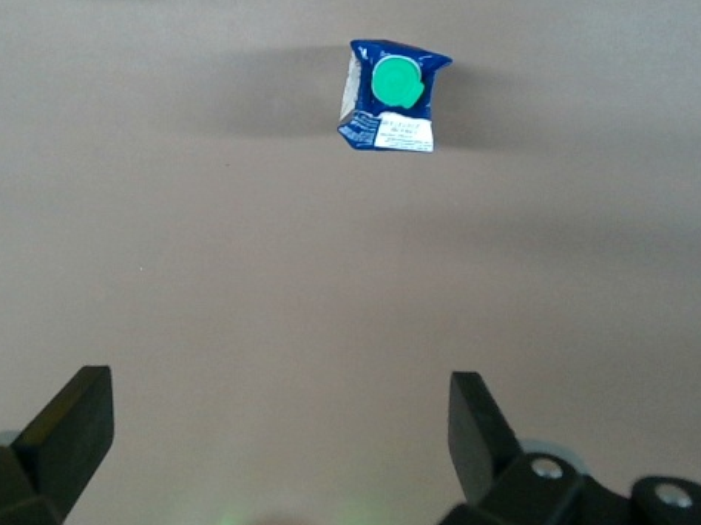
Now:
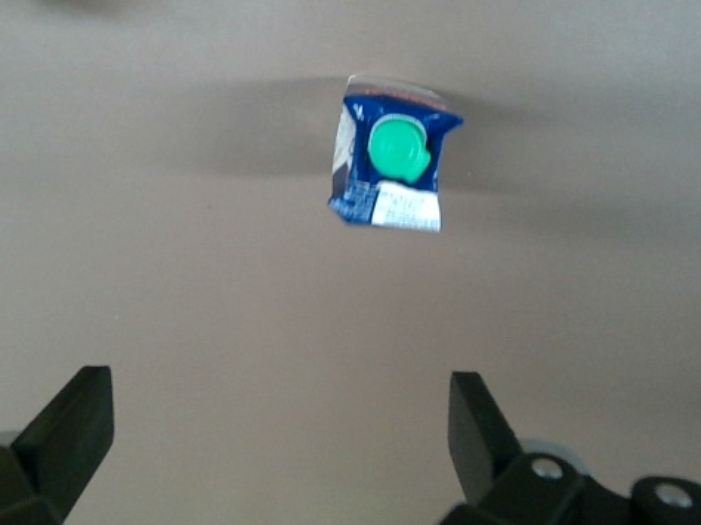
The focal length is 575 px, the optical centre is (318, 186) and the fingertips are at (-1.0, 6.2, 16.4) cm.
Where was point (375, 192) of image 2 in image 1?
[378, 121]
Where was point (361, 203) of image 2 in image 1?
[366, 129]
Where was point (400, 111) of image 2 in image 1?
[398, 53]
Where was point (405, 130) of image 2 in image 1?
[403, 67]
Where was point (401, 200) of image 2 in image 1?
[400, 126]
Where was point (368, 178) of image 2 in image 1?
[372, 109]
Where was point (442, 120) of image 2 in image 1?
[434, 59]
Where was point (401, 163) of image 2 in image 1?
[399, 94]
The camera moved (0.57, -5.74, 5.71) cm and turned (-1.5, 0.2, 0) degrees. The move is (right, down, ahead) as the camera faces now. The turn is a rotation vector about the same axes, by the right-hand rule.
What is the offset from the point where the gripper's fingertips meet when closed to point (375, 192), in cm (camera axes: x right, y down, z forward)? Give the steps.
In image 1: (378, 121)
Lens distortion: small
Without the rotation = (378, 121) rotated by (1.5, -0.2, 0) degrees = (376, 106)
Disparity in y = 106 - 192 = -86 px
Pixels from centre = 106 - 186 = -80 px
Depth = (focal length · move down - pixels from centre · move ahead) / disparity = (575 · (-5.74) - (-80) · 5.71) / (-86) = (-3300.5 - (-456.8)) / (-86) = -2843.7 / (-86) = 33.1 cm
Right of the camera = (x - centre x) · depth / focal length = (375 - 318) · 33.1 / 575 = 3.3 cm
Down from the camera = (y - centre y) · depth / focal length = (192 - 186) · 33.1 / 575 = 0.3 cm
Offset = (right, down, depth) - fingertips = (3.3, 0.3, 33.1) - (-1.0, 6.2, 16.4) = (4.3, -5.9, 16.7) cm
Between the fingers? no
